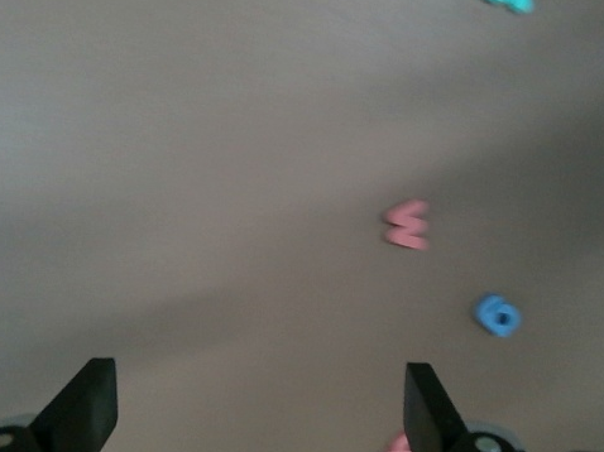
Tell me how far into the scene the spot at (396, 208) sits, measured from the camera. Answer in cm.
35.2 cm
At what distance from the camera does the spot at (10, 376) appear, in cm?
33.9 cm
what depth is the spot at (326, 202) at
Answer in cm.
34.3 cm
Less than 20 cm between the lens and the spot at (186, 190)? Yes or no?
no
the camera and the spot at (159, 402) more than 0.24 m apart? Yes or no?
yes
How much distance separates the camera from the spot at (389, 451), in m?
0.398 m
